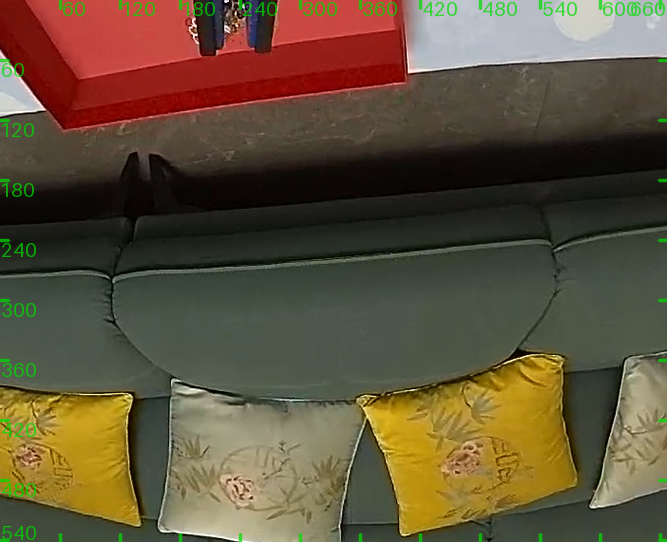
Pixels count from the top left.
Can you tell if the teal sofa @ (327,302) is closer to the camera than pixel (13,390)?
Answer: yes
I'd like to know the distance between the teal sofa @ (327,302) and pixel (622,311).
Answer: about 0.512 m
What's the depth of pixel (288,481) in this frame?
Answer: about 1.206 m
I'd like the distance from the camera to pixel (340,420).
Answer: about 1.243 m
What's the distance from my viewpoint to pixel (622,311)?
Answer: about 0.929 m
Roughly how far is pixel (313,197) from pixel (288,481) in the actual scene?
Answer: about 0.613 m
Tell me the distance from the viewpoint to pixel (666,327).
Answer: about 0.990 m
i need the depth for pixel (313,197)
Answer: about 1.257 m
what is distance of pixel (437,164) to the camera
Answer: about 1.176 m
